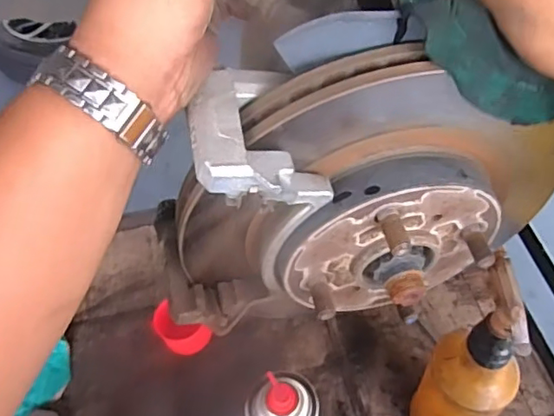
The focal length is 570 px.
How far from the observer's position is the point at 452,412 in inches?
22.79

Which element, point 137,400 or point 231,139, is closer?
point 231,139

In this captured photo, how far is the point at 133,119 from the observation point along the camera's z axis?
246 mm

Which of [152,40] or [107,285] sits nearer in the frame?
[152,40]

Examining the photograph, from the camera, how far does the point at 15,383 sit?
9.93 inches

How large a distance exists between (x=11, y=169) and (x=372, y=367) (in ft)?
1.996

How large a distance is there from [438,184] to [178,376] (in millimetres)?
517

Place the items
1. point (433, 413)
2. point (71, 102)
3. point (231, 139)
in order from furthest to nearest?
point (433, 413) > point (231, 139) > point (71, 102)

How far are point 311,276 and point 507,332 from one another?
22.6cm

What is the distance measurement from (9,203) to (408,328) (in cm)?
63.3

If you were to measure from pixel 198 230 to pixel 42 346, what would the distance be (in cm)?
10.1

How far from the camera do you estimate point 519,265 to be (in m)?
0.839

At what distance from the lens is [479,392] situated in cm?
55.0

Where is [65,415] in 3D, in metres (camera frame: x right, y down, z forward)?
(-0.253, 0.248, 0.716)

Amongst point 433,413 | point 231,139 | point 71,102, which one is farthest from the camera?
point 433,413

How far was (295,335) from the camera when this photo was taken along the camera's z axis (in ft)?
2.553

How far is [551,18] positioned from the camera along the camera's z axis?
0.742 ft

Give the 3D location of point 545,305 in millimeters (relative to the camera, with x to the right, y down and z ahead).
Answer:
(386, 138, 800)

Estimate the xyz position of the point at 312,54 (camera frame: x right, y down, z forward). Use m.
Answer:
(0.018, -0.077, 0.280)

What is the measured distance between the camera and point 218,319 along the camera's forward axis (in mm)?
369

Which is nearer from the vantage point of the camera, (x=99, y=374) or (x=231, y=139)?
(x=231, y=139)

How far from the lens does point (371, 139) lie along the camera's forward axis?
0.297 metres

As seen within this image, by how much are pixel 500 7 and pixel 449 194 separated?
0.343 feet
